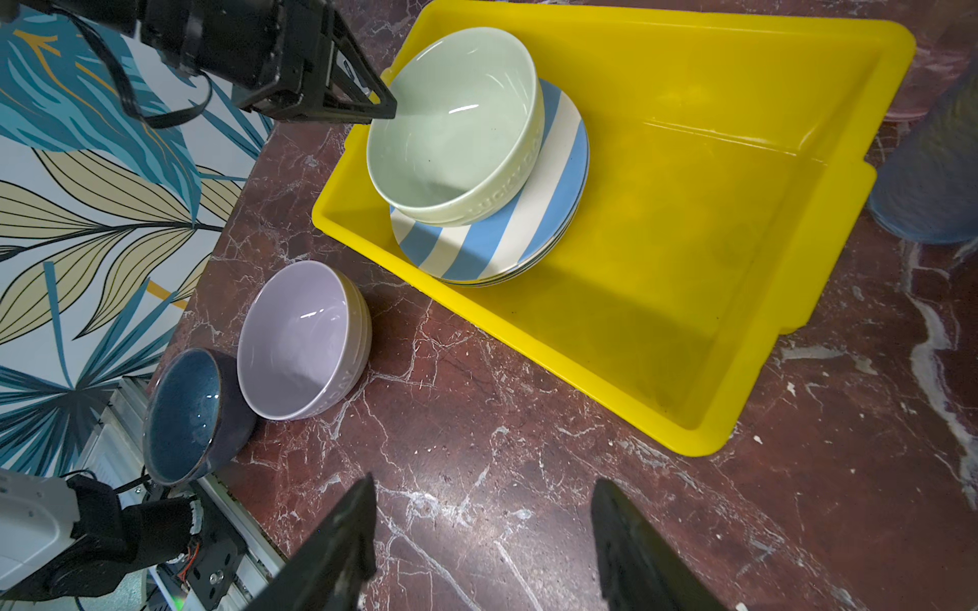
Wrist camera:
Counting only the direction the gripper points, the blue-and-cream striped plate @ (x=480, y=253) is ahead of the jaw tips by 23.4 cm.
Counting only the direction the gripper points, the yellow plastic bin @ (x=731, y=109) is ahead of the jaw tips by 23.2 cm.
The lateral correction needed for the yellow plastic bin is to the right.
The gripper's vertical error to the yellow plastic bin, expressed in its own frame, is 9.0 cm up.
For the fingers to line up with the blue-and-cream striped plate, the hand should shift 0.4 cm right.
